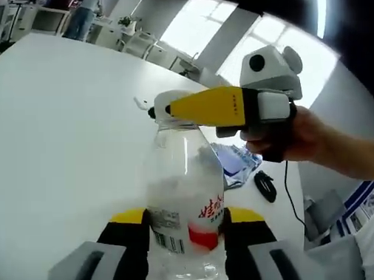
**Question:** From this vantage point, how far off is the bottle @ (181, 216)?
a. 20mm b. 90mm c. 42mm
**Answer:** b. 90mm

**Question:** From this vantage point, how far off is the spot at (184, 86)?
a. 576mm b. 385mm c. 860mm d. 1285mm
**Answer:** c. 860mm

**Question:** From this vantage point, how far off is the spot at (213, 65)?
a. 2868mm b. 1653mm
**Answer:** a. 2868mm

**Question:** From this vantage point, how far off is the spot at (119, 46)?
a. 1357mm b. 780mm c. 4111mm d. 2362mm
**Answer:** d. 2362mm

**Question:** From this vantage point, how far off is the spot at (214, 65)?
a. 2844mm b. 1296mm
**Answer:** a. 2844mm

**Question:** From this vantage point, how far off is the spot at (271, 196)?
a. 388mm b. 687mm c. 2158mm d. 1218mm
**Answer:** a. 388mm

